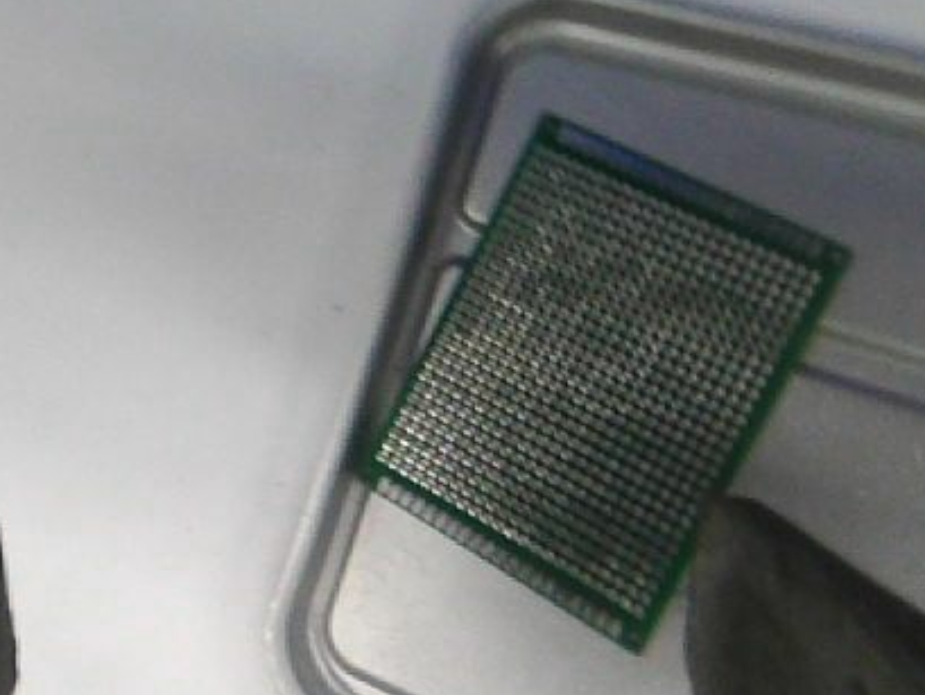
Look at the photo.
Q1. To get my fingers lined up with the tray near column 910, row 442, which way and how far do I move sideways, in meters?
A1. Roughly 0.093 m to the right for the tray near column 910, row 442.

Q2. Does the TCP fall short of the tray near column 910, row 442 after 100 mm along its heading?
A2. No

